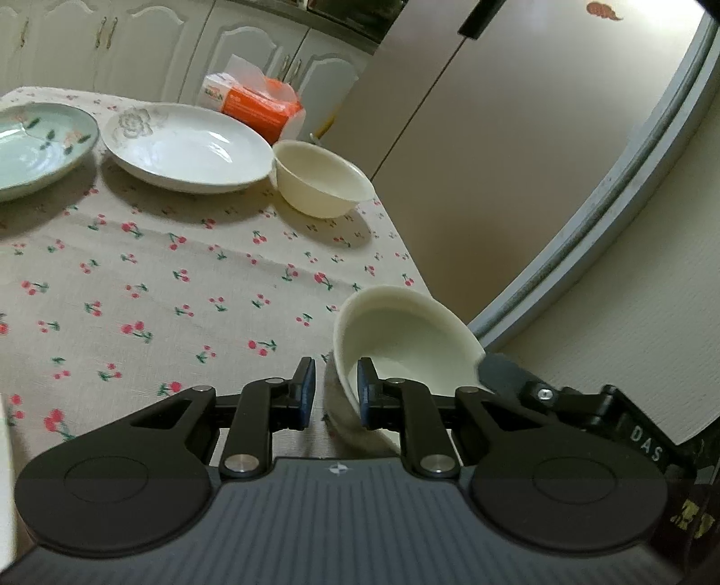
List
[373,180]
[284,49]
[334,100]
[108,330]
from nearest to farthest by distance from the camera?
[108,330], [373,180], [284,49], [334,100]

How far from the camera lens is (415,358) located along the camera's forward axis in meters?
0.21

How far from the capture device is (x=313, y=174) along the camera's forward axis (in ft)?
1.18

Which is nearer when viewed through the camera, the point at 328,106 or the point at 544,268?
the point at 544,268

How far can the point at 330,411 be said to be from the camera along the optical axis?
166 millimetres

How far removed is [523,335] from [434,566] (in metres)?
0.33

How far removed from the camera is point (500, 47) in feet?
1.52

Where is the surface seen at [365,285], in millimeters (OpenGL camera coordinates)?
(16, 2, -273)

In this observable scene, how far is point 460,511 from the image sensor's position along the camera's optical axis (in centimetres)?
4.6

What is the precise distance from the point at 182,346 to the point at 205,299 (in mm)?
36

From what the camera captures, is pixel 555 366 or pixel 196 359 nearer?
pixel 196 359

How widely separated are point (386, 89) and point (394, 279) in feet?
2.38

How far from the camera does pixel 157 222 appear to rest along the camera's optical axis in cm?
20.6

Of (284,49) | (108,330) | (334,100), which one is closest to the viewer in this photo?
(108,330)

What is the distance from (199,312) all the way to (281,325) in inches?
1.98

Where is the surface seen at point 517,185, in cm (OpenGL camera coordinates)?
(24.9, 14.8, -43.0)

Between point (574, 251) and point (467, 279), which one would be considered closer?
point (574, 251)

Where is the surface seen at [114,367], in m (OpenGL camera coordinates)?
(-0.108, -0.038, -0.129)

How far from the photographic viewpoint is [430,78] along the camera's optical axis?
645mm

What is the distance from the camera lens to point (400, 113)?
0.73 metres

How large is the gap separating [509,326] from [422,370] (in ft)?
0.48

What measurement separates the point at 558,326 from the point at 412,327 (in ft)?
0.60

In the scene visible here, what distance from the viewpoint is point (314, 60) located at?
1147mm
